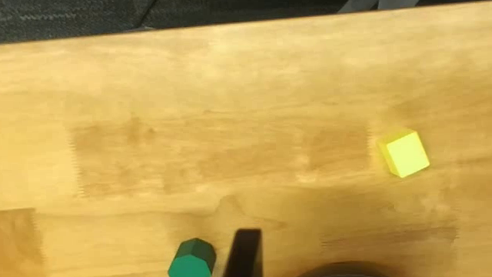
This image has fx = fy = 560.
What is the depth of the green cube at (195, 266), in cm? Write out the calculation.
Physical size ~ 3.8 cm
Edges: (173, 258), (212, 273)
Size in the image = sqrt((212 - 173)**2 + (273 - 258)**2) = 42 px
Depth = focal length * physical size / size in the image = 560 * 3.8 / 42 = 50.7 cm
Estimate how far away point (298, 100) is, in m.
0.507
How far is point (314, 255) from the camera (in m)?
0.555
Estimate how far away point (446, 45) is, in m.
0.495
